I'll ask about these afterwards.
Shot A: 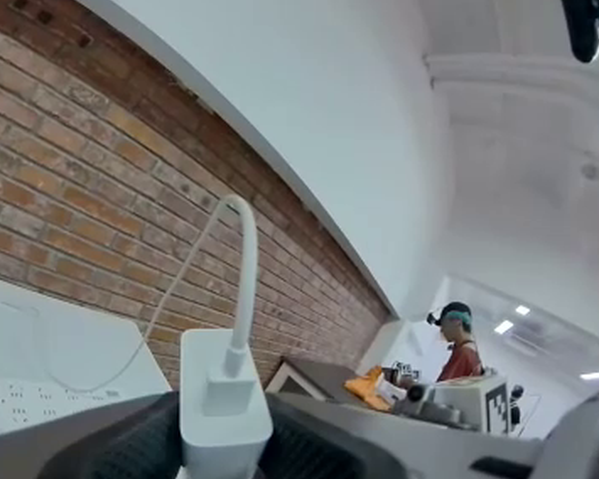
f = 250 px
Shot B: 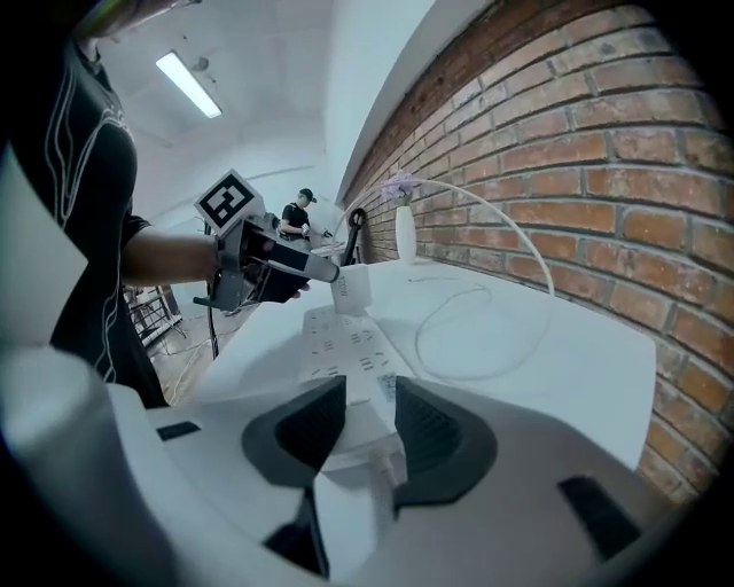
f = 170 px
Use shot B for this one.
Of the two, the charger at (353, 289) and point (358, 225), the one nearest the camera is the charger at (353, 289).
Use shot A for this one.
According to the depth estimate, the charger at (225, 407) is 7 cm from the camera.
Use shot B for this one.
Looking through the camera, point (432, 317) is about 26 cm away.
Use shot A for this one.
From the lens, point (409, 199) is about 173 cm away.
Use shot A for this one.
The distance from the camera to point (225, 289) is 93 cm.
